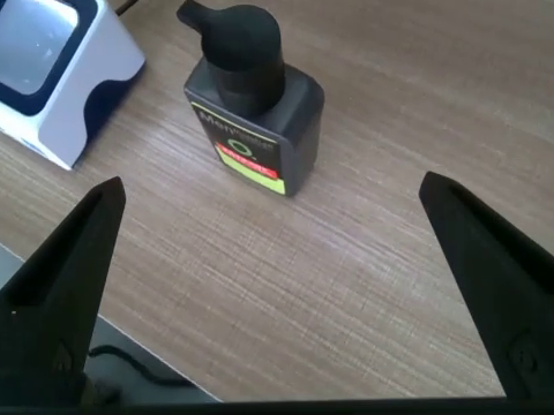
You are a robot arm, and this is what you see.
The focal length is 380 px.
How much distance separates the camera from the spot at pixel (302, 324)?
About 9.8 in
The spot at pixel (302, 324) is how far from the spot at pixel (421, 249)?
About 3.6 in
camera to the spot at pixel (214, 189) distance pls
About 10.8 in
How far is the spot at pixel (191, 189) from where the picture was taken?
About 10.8 in
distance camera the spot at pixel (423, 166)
About 10.7 in
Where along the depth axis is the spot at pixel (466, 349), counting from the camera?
About 9.5 in
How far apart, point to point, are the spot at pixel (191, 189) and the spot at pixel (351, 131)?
About 4.9 in
